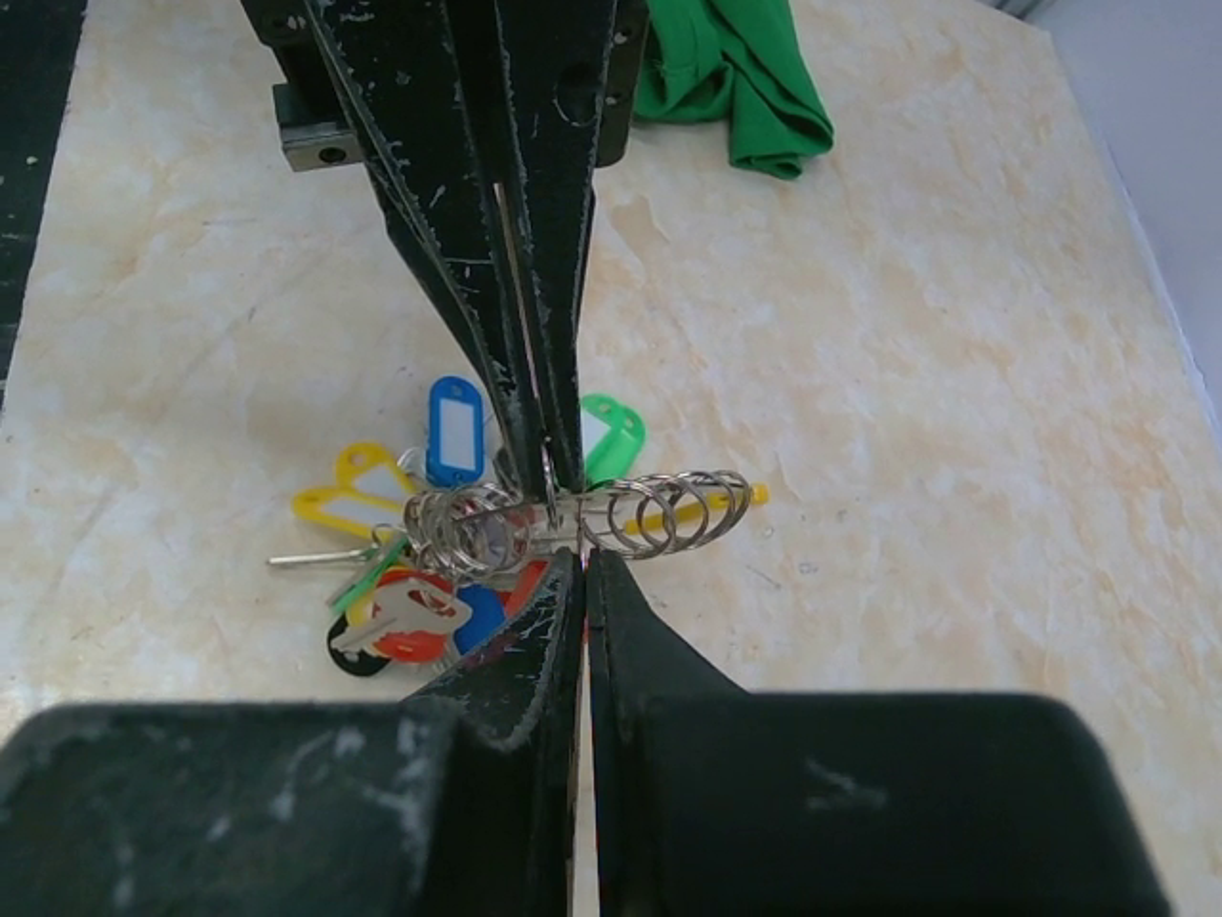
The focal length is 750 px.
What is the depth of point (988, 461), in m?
0.43
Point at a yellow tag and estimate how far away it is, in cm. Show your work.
Pixel: (367, 469)
Endpoints: (339, 458), (411, 482)
Size in the image = sqrt((411 - 339)**2 + (482 - 458)**2) = 76 px
Real size ~ 2.8 cm
Distance from the camera = focal length * real size / size in the image = 750 * 2.8 / 76 = 27.6 cm
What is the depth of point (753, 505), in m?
0.34
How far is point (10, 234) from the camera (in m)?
0.27
